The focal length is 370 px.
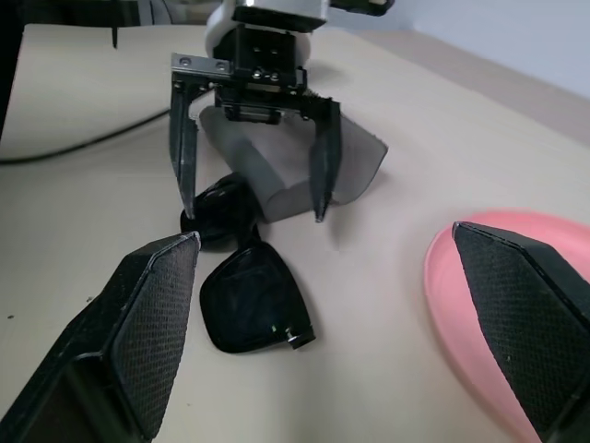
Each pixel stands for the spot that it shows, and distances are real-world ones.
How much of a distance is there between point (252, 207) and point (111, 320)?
0.197m

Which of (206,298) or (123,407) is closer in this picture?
(123,407)

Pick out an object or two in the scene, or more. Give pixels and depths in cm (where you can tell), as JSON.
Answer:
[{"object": "pink plate", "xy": [462, 305]}, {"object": "grey case", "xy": [355, 161]}, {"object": "black sunglasses", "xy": [245, 296], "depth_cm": 20.1}, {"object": "beige table", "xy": [387, 315], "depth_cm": 22.2}]

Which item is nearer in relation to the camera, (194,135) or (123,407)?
(123,407)

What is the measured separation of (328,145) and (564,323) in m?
0.177

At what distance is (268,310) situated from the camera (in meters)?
0.195

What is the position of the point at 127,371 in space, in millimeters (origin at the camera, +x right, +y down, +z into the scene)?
(-28, 26, 61)

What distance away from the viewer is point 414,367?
0.196 metres

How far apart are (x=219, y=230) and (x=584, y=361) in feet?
0.670

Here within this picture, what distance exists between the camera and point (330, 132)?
0.744 ft

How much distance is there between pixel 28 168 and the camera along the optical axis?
0.952 ft

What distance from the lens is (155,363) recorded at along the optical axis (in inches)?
2.78

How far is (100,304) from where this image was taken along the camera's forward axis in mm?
64

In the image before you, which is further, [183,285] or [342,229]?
[342,229]

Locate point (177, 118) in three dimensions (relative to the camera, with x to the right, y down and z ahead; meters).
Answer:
(-0.065, -0.058, 0.203)

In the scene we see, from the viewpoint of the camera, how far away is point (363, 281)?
0.791 ft

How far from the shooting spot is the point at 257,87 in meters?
0.209

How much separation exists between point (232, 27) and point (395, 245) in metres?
0.183
